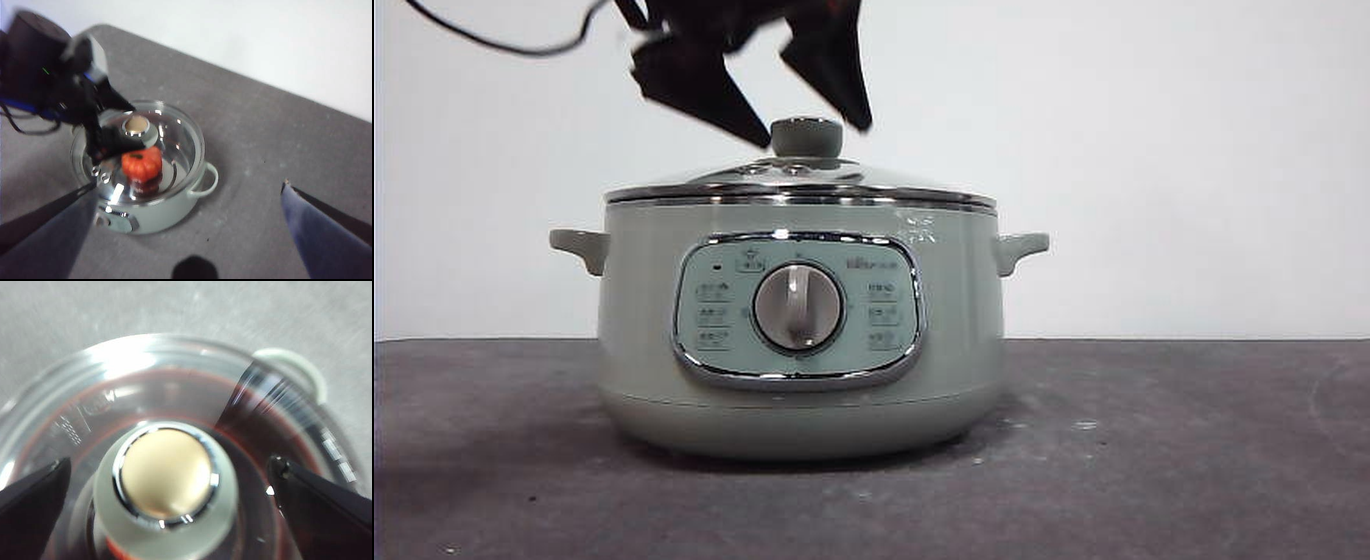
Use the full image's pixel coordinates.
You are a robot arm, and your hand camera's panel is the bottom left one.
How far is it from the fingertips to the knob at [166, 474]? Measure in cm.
0.6 cm
